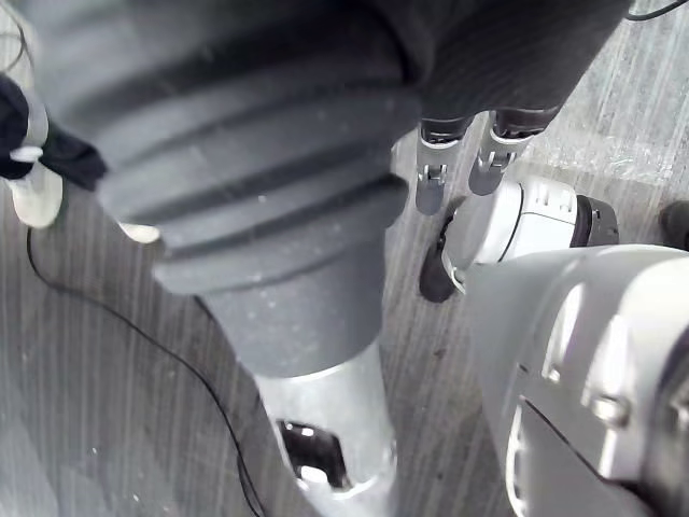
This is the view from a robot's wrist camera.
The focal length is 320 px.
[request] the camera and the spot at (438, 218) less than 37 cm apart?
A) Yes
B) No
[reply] B)
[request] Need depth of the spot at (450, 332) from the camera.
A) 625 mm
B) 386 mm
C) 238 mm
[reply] A)
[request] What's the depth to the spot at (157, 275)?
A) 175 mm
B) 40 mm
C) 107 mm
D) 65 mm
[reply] D)
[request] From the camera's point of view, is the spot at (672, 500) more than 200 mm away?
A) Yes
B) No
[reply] B)
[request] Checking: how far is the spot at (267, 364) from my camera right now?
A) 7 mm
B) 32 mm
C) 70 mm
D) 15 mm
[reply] C)
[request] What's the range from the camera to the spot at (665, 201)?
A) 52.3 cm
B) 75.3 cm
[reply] A)
